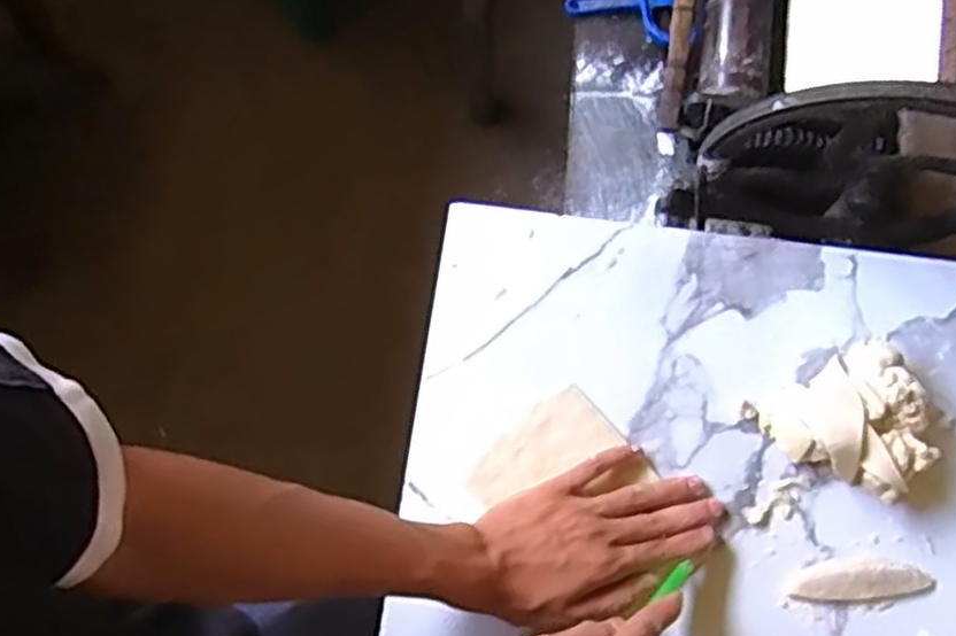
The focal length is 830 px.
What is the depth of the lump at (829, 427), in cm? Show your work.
Opposite edges: (787, 387), (899, 499)
True size: about 11.3 cm
Size in pixels = sqrt((899 - 787)^2 + (499 - 387)^2) = 158 px
Depth = focal length * true size / size in pixels = 830 * 11.3 / 158 = 59.4 cm
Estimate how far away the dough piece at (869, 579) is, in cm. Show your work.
Opposite edges: (789, 581), (935, 581)
True size: about 10.1 cm
Size in pixels = 935 - 789 = 146 px
Depth = focal length * true size / size in pixels = 830 * 10.1 / 146 = 57.4 cm
